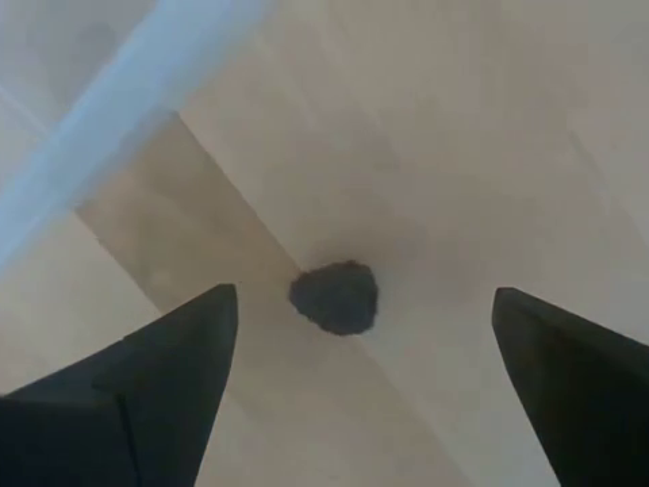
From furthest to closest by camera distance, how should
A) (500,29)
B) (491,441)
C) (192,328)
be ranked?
(491,441) → (500,29) → (192,328)

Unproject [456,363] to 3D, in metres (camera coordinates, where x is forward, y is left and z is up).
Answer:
(0.153, -0.046, -0.042)

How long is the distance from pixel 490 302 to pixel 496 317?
0.144 ft

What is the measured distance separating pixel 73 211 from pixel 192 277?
0.045 m

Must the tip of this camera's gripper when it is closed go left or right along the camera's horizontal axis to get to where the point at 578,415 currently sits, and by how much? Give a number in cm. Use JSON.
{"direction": "right", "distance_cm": 3.3}

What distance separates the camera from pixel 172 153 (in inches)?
5.52

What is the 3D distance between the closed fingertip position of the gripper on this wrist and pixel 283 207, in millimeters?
51

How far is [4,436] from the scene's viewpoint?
0.041 metres

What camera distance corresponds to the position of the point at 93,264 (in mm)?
149

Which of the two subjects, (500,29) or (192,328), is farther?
(500,29)

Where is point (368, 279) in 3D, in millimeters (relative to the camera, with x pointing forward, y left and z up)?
(147, -15, -12)

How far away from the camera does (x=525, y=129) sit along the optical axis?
0.455 ft

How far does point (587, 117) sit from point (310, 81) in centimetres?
8.9

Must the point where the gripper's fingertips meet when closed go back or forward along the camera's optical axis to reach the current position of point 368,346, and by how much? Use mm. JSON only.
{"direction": "forward", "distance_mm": 43}

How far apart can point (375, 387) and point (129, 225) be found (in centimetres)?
10.1

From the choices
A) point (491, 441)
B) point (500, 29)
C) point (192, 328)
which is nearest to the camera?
point (192, 328)

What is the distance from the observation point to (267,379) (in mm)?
156

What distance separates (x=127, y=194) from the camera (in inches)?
5.65

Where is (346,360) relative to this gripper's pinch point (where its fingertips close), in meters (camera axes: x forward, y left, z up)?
(0.045, 0.003, -0.023)

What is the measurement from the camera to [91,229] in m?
0.146

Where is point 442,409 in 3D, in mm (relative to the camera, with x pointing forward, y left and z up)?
(157, -42, -59)

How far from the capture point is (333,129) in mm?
139

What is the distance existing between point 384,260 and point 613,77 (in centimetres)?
9.2

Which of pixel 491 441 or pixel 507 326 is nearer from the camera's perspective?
pixel 507 326

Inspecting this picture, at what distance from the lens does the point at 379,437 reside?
0.159 m

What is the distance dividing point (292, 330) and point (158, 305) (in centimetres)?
4.7
